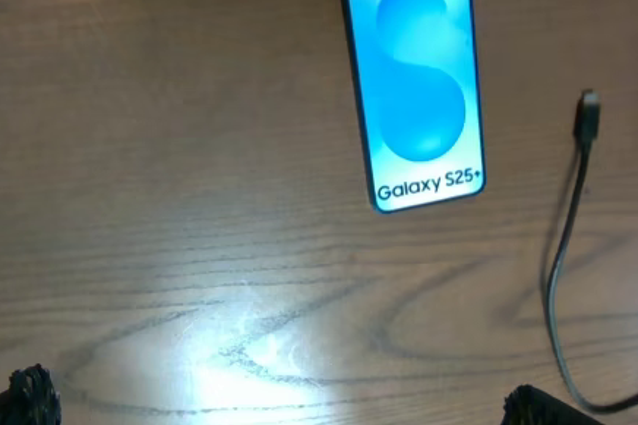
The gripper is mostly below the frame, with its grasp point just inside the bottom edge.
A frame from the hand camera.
Is the phone @ (408, 18) on the left or right of the gripper as seen in the photo?
=> Pretty sure it's right.
Depth reading at the phone @ (408, 18)? (Unit: millimeters) No need to be exact.
=> Roughly 270 mm from the viewpoint.
